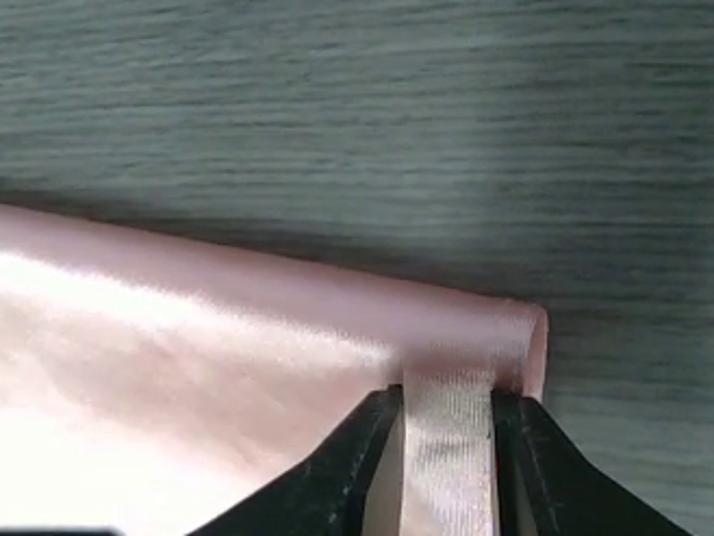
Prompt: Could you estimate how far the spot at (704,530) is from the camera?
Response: About 15 cm

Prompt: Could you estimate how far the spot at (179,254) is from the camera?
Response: About 18 cm

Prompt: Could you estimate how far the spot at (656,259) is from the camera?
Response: About 14 cm

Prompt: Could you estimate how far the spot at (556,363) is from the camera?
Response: About 15 cm

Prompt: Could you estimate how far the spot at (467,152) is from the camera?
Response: About 15 cm

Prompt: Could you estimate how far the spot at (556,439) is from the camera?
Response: About 12 cm

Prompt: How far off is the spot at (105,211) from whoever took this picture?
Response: About 19 cm

